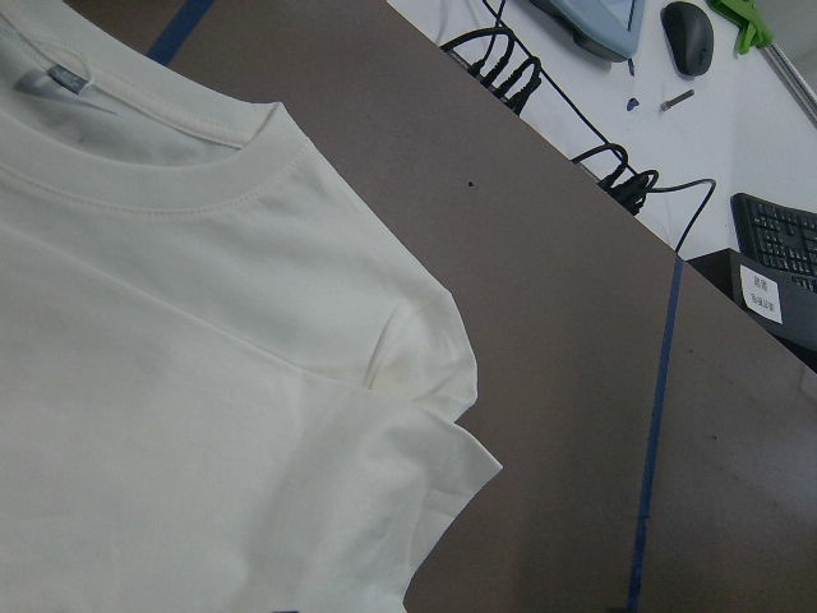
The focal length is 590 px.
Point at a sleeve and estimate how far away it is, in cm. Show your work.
Location: (424, 363)
Edge pixels: (414, 402), (454, 303)
Span in the image = √((454 - 414)² + (402 - 303)²) = 107 px
True span ≈ 6.5 cm
Depth = focal length · true span / span in the image = 590 · 6.5 / 107 = 35.8 cm
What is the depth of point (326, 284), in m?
0.31
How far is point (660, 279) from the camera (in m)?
0.49
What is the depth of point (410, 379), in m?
0.33
